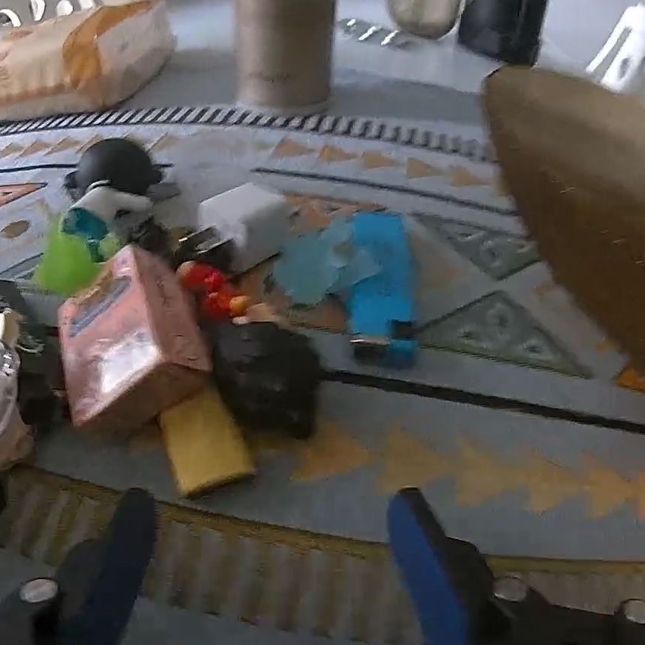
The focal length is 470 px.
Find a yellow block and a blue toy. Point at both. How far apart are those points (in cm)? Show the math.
Yellow block: pixel (207, 443), depth ≈ 13.4 cm
Blue toy: pixel (381, 288), depth ≈ 16.8 cm
Difference in the image plane ≈ 7.9 cm
Depth difference = 16.8 − 13.4 = 3.4 cm
Straight-line distance = √(difference in the image plane² + depth difference²) = √(7.9² + 3.4²) = 8.6 cm
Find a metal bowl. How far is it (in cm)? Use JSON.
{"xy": [423, 4], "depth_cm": 40.8}
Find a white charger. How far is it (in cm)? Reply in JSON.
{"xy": [245, 220], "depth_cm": 17.3}
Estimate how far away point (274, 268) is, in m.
0.184
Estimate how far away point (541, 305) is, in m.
0.179
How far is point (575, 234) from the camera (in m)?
0.137
